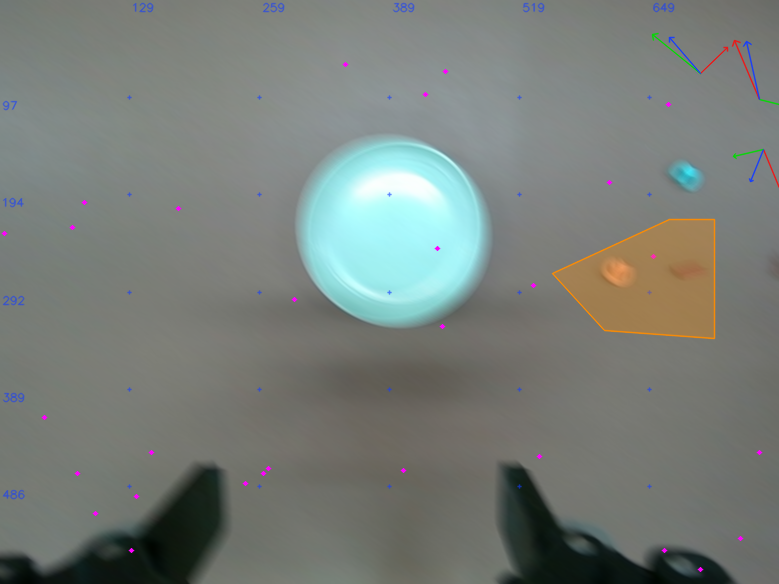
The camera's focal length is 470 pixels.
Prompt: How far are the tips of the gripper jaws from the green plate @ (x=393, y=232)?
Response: Approximately 384 mm.

